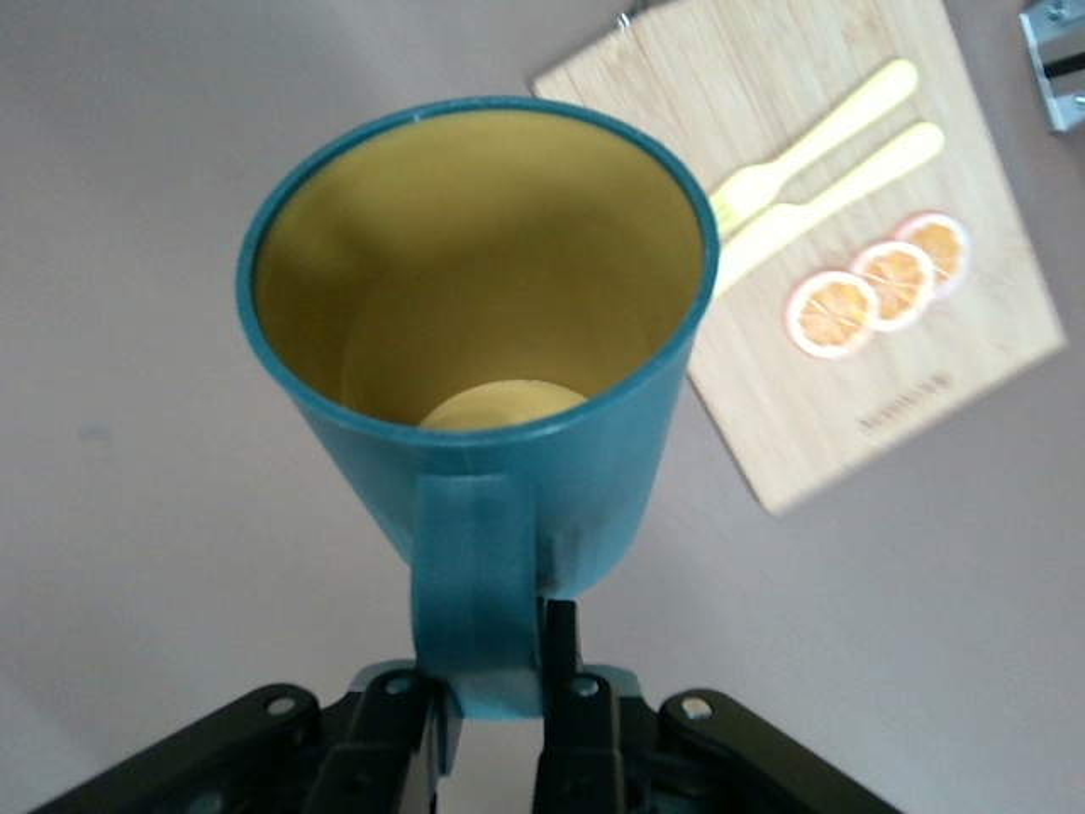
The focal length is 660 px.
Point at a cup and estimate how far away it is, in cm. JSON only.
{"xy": [477, 278], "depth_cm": 16.0}
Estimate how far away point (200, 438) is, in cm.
43.8
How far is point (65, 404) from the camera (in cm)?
42.4
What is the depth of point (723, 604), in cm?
50.8
